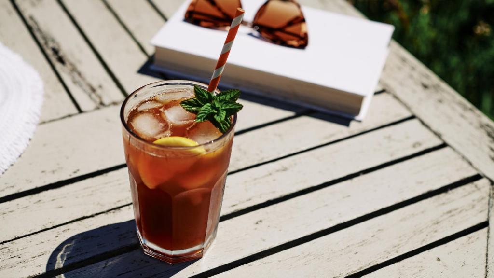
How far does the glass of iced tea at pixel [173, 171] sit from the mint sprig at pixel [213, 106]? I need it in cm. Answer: 5.8 centimeters
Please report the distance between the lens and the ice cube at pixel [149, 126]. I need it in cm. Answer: 59.0 centimeters
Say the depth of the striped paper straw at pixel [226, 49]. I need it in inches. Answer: 23.3 inches
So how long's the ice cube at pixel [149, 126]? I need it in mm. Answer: 32 millimeters
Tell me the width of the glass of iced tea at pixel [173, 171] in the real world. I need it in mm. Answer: 80 millimeters
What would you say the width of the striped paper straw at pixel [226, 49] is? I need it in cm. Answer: 0.6 centimeters
